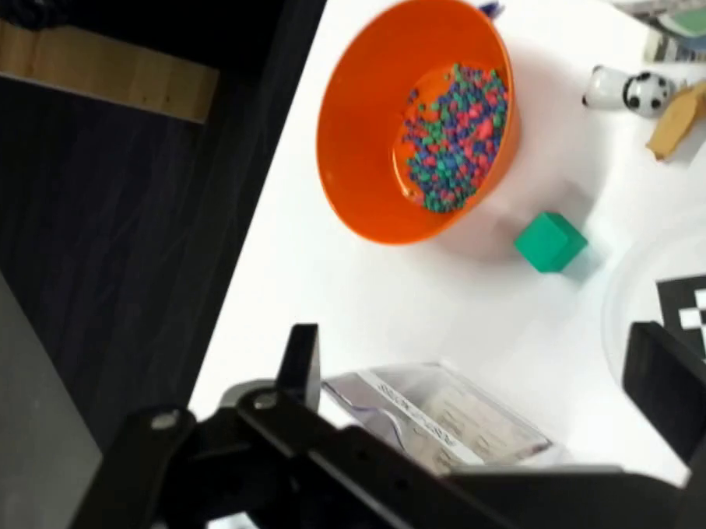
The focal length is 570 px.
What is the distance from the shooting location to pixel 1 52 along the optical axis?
1618 millimetres

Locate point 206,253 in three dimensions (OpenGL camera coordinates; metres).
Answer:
(-0.523, 0.037, -2.057)

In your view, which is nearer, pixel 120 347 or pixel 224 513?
pixel 224 513

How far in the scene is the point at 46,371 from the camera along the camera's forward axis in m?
3.01

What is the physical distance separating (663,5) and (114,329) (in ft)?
8.64

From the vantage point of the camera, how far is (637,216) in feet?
1.15

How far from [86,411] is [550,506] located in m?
3.02

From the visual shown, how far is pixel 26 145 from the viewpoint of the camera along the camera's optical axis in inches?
131.23

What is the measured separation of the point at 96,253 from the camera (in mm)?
2703

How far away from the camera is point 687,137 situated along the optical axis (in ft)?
1.09

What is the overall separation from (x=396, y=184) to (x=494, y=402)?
0.19m

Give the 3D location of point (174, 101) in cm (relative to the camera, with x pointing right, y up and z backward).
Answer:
(-61.8, 56.7, -199.8)

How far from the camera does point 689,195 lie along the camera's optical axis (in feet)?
1.08

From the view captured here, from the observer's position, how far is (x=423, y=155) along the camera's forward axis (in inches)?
18.22

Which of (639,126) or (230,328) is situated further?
(230,328)

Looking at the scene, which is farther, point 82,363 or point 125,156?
point 82,363

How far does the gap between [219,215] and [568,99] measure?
173.3cm

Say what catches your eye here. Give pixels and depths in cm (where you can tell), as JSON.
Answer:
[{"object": "orange bowl", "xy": [363, 136], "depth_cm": 47.4}, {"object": "round tub lid", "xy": [631, 291], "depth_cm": 30.9}, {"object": "green block", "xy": [551, 242], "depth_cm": 35.9}, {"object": "clear box", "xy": [440, 416]}]
